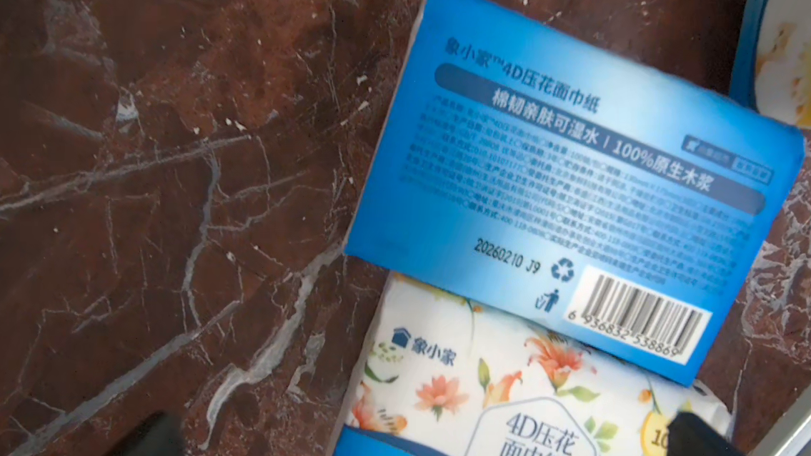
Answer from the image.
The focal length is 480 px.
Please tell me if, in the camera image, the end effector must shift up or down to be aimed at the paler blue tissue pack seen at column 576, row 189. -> up
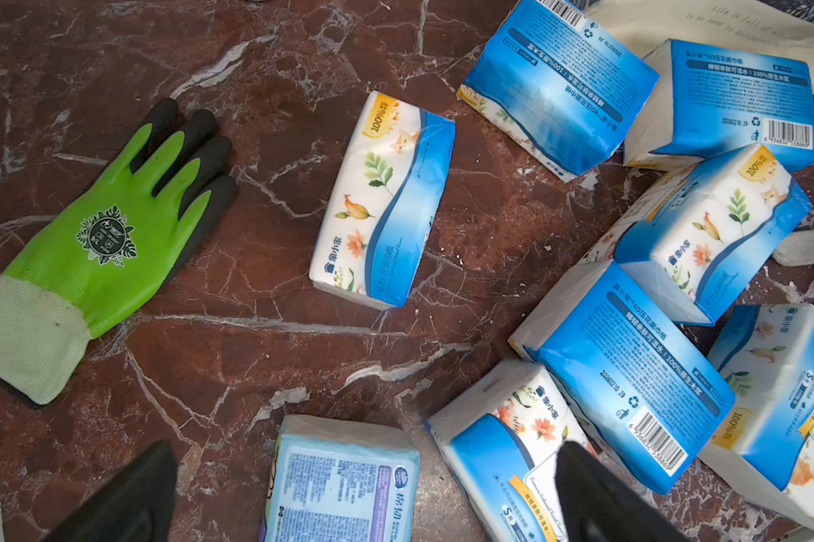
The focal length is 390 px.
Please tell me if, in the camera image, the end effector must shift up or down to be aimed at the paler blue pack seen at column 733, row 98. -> up
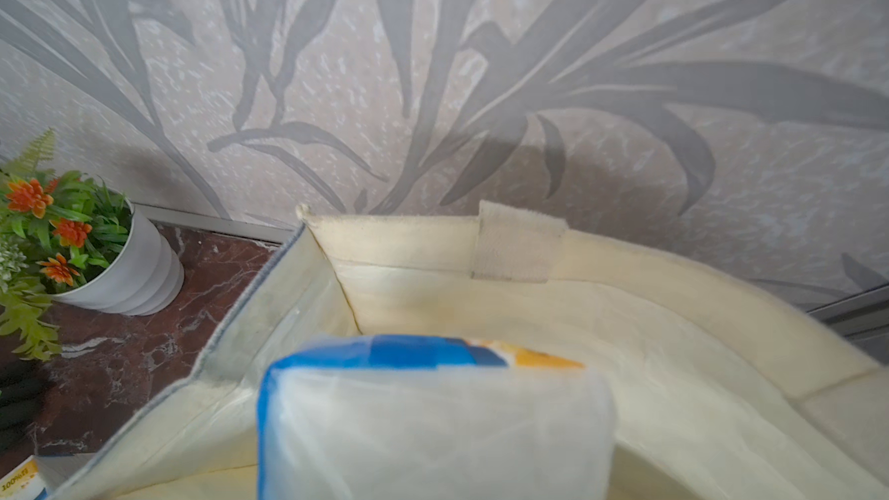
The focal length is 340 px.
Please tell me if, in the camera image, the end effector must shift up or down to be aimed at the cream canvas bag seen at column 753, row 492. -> down
